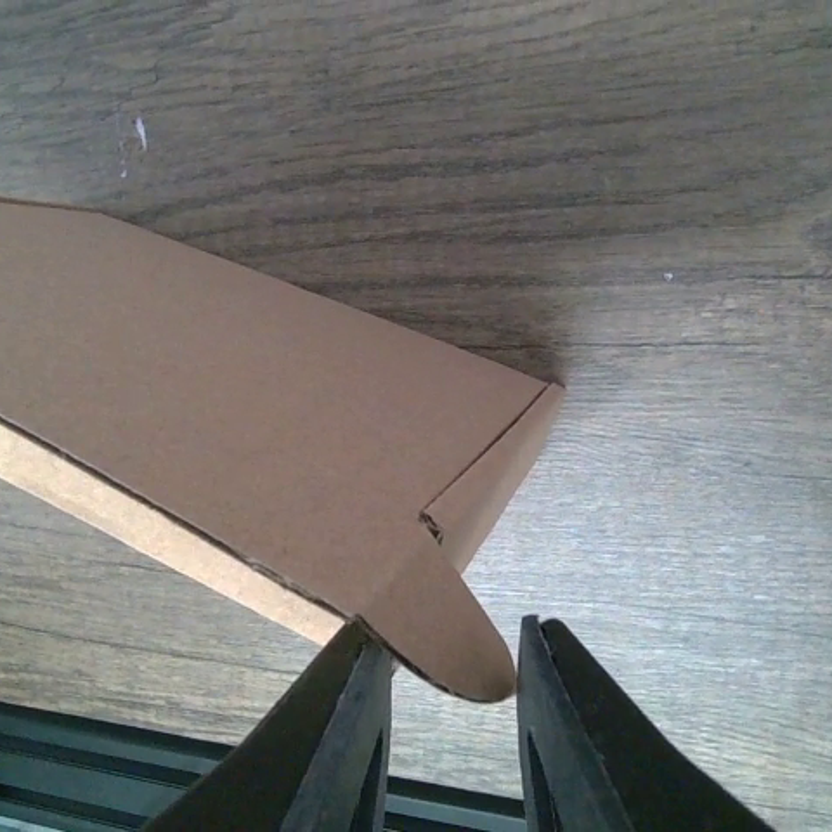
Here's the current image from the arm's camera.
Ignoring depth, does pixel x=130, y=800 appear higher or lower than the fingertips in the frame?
Pixel x=130, y=800 is lower in the frame.
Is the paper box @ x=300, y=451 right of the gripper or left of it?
Hmm, left.
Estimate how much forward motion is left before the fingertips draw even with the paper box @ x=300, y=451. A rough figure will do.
Looks like 4 centimetres.
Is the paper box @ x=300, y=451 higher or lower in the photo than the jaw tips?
In the photo, the paper box @ x=300, y=451 appears higher than the jaw tips.
